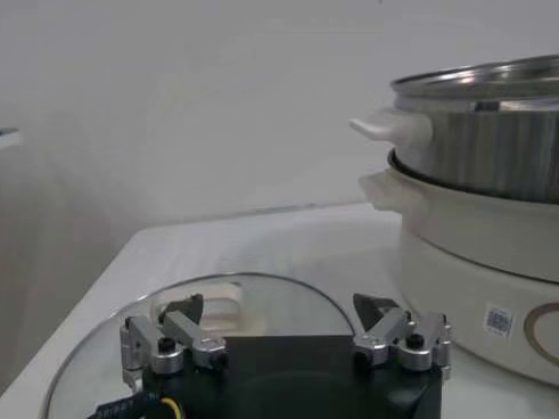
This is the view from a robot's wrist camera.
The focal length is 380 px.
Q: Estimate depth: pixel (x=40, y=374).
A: Pixel (x=40, y=374) has a depth from the camera of 0.346 m.
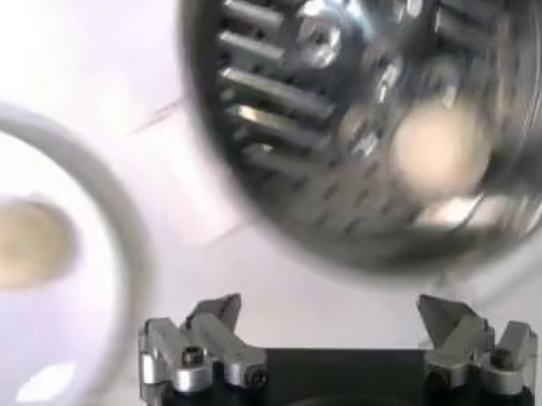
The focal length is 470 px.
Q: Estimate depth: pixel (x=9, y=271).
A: Pixel (x=9, y=271) has a depth from the camera of 0.460 m.
